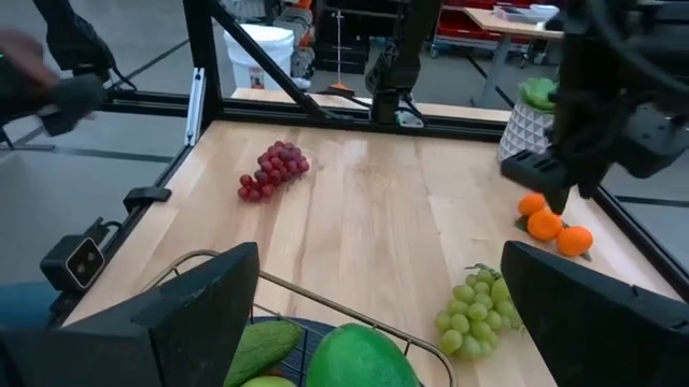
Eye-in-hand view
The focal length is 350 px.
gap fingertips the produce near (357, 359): 12.0 centimeters
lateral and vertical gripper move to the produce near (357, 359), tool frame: left 0.4 centimeters, then down 10.5 centimeters
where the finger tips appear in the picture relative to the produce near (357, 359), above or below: above
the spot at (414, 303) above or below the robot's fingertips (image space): below
